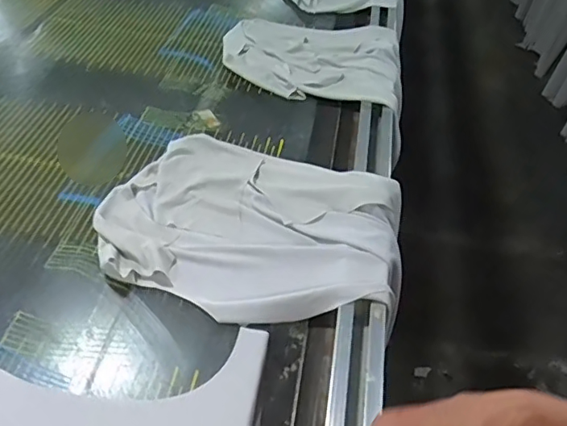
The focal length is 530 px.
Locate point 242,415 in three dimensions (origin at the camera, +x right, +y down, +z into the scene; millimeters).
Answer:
(-39, 190, 498)

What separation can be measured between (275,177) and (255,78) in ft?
0.824

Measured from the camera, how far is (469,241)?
1.786 meters

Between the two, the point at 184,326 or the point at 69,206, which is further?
the point at 69,206

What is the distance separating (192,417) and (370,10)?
872 mm

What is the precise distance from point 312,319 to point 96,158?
15.10 inches

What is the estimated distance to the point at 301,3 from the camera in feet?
3.604

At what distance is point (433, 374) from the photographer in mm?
1479

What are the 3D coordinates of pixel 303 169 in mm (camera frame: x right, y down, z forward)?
(27, -59, 723)

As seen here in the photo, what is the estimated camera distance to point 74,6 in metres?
1.048

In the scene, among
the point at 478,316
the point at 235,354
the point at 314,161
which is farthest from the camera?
the point at 478,316

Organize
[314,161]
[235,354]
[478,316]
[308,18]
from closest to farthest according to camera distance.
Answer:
[235,354]
[314,161]
[308,18]
[478,316]

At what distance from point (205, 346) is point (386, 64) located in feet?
1.893

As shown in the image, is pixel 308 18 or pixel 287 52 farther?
pixel 308 18

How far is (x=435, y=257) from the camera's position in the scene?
174.3cm

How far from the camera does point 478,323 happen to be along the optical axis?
1.673m

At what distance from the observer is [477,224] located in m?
1.936

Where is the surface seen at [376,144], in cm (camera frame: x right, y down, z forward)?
(13.7, -10.0, 77.8)

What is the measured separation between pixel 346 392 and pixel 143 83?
0.613 m

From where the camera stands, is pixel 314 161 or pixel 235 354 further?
pixel 314 161

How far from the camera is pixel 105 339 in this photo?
0.545 metres

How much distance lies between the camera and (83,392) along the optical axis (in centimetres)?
50.4

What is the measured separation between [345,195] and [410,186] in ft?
4.476
